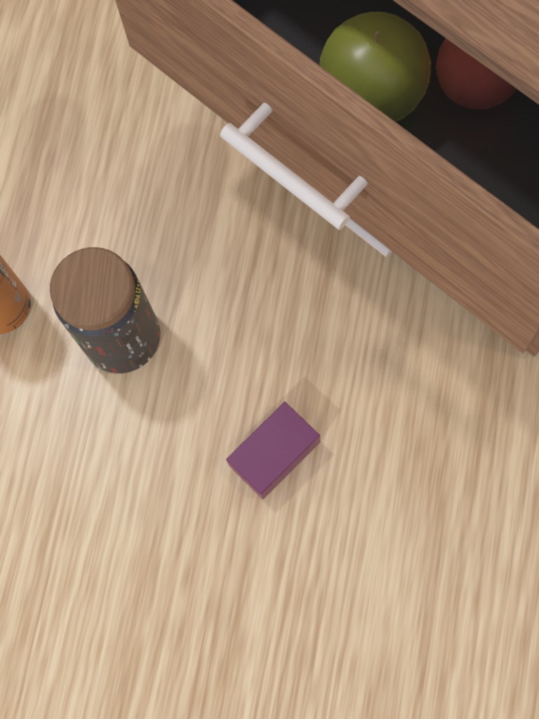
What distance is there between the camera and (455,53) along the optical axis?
737 mm

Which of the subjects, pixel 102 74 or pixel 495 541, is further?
pixel 102 74

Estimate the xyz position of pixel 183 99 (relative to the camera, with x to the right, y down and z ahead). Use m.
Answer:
(-0.079, -0.238, 0.991)

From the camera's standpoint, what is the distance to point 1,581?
0.877m

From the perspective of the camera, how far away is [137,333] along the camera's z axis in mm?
852

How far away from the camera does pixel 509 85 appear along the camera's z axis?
74.1 centimetres

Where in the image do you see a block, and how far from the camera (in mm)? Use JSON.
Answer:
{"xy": [274, 450], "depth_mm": 867}

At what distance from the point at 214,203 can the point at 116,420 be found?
0.211m

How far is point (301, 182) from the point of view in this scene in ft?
2.253

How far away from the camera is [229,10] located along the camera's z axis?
25.44 inches

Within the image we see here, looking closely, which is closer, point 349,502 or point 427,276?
point 427,276

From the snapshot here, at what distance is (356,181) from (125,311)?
0.216m

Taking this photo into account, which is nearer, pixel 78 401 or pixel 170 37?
pixel 170 37

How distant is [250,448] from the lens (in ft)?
2.848

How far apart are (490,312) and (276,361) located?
250 mm

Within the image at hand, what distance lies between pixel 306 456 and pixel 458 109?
0.301 m

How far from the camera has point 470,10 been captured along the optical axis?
62.4 centimetres

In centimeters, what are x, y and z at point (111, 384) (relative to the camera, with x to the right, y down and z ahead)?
(-13.4, 2.1, 91.9)
